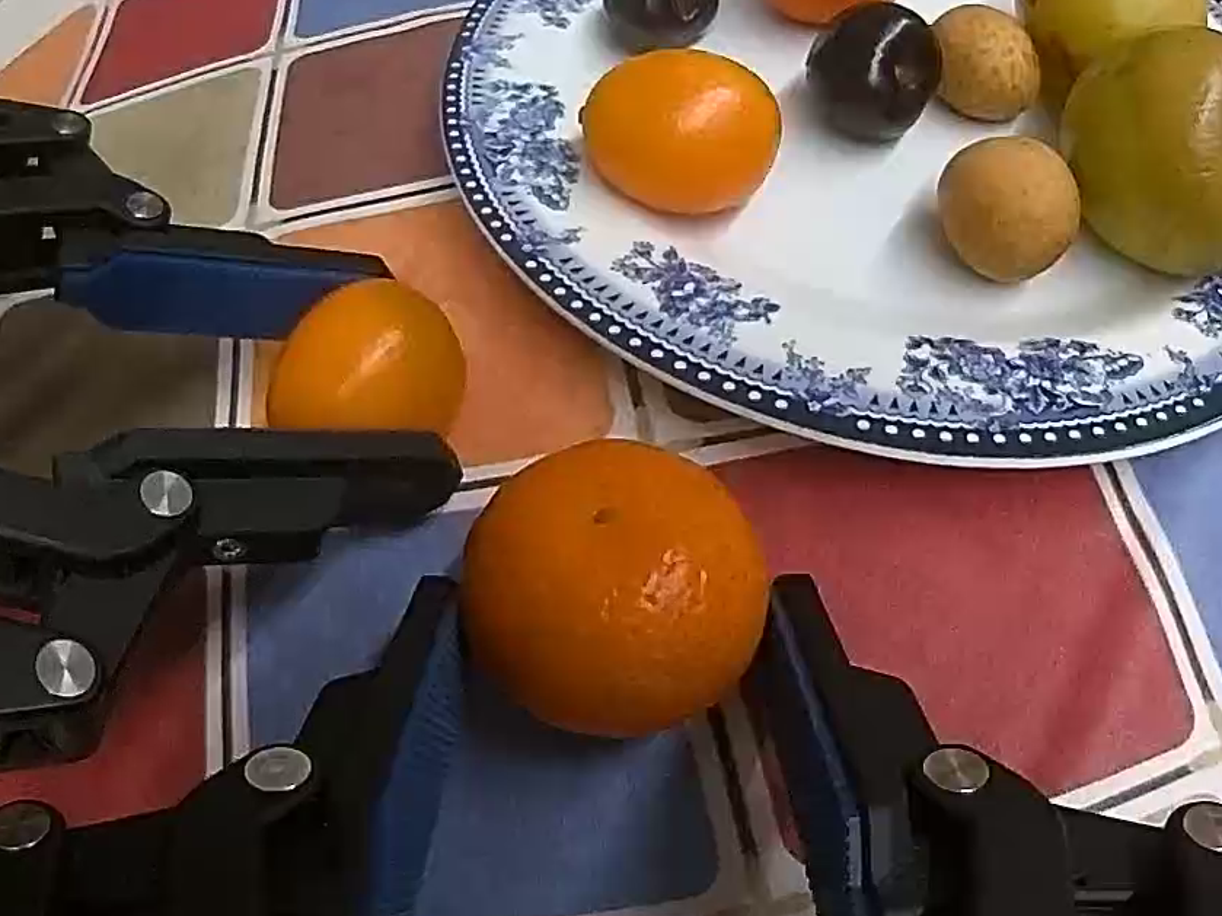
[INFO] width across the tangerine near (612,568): 3.8 centimetres
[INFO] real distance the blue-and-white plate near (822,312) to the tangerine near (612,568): 7.0 centimetres
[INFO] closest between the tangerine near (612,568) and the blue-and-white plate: the tangerine
